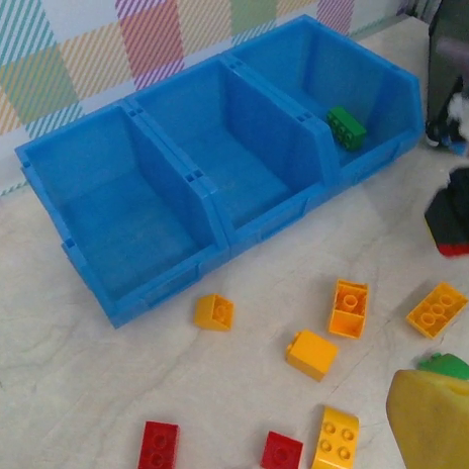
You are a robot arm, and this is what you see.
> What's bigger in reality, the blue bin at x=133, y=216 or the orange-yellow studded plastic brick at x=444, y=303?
The blue bin.
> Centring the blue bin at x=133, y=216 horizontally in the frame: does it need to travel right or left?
Right.
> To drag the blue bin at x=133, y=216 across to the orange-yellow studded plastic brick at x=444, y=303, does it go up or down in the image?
Down.
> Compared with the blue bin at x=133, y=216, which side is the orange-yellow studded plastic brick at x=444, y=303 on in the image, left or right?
Right.
